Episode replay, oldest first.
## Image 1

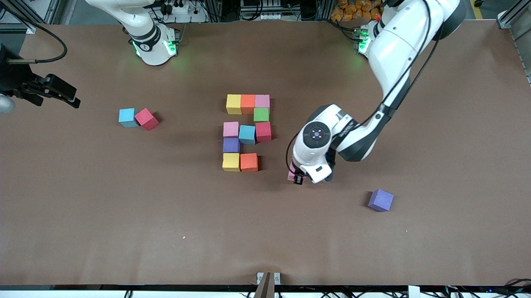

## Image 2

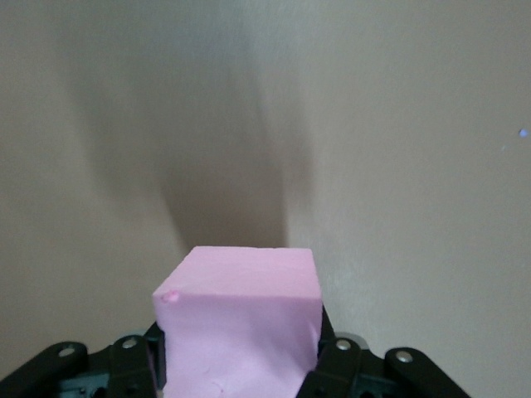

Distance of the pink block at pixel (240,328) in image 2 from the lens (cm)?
11.6 centimeters
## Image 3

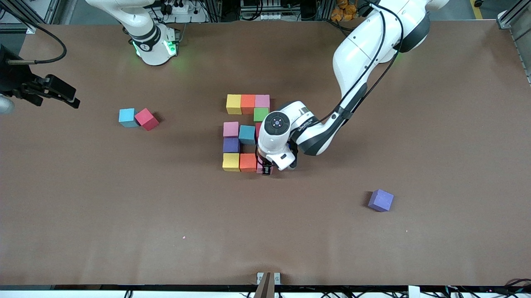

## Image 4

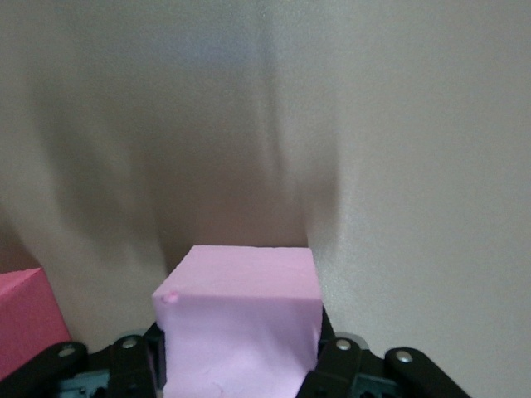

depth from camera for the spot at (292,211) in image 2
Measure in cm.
21.9 centimeters
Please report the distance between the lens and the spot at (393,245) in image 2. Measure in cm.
22.4 centimeters
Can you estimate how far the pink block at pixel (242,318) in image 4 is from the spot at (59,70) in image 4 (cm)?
13.9 centimeters
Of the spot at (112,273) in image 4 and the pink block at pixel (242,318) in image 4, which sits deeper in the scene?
the spot at (112,273) in image 4
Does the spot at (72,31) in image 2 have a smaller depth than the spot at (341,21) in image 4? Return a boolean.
false
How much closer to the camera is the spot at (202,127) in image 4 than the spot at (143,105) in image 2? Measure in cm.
4.9 centimeters
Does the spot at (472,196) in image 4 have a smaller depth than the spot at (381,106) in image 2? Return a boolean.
true
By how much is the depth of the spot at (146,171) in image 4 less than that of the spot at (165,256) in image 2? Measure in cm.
6.4 centimeters
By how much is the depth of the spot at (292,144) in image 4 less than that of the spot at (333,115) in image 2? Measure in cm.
4.7 centimeters
